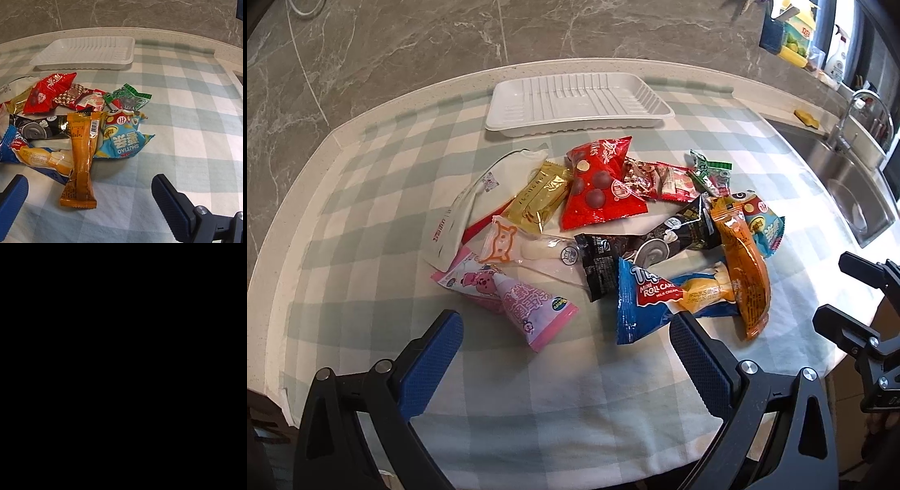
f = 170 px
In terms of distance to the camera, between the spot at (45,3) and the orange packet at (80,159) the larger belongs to the spot at (45,3).
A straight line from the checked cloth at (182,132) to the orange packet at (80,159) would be 6.5 inches long.
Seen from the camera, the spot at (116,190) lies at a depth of 7.5 inches.
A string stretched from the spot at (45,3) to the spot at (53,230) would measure 24.4 inches.
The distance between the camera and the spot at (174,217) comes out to 3.2 inches.
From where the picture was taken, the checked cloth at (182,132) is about 10.0 inches away.
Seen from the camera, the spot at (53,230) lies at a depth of 5.8 inches.
